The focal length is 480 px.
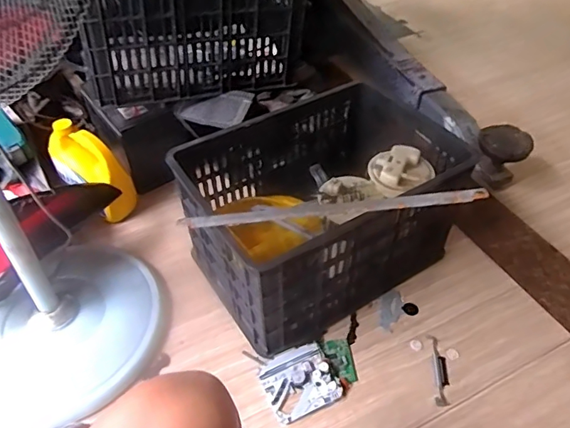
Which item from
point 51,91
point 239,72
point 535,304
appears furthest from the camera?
point 51,91

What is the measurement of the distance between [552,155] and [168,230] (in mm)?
997

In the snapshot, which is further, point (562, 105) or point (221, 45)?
point (562, 105)

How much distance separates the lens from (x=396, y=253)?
3.126 ft

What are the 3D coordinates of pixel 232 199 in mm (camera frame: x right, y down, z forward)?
(-112, -32, 1038)

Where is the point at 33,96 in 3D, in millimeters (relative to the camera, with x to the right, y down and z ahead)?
(-644, -301, 1240)

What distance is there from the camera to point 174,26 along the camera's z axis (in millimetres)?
964

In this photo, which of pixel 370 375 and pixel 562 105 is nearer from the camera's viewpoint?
pixel 370 375

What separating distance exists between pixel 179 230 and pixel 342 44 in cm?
93.1

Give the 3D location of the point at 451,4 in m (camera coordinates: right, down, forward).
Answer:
(0.717, -0.906, 2.092)

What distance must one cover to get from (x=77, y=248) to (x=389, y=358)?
69.0cm

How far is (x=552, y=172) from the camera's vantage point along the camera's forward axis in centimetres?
120.8

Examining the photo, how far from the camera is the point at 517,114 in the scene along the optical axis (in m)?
1.406

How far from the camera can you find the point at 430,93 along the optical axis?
1338 mm

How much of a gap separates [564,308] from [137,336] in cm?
82.9

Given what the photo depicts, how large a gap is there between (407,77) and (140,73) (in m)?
0.755

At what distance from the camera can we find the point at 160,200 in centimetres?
121.4

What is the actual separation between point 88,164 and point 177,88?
25.2 centimetres

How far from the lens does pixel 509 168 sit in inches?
47.14

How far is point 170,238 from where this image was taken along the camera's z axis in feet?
3.639

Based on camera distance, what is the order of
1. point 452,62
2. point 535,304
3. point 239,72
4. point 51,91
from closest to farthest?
point 535,304
point 239,72
point 51,91
point 452,62

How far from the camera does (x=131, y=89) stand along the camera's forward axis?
1.026m

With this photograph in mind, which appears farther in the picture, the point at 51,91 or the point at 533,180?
the point at 51,91
